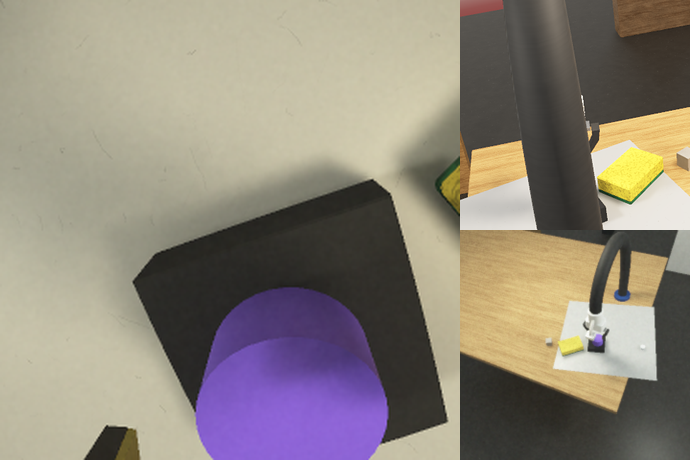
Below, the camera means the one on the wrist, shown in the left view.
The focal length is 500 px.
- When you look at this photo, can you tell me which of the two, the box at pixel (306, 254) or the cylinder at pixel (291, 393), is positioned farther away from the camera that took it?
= box
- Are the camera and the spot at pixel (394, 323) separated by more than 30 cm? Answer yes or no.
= No
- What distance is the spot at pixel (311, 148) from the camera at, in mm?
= 166
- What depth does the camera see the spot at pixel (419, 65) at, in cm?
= 15.5
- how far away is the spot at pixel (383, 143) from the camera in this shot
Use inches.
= 6.4
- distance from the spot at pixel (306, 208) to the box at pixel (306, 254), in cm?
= 2.1
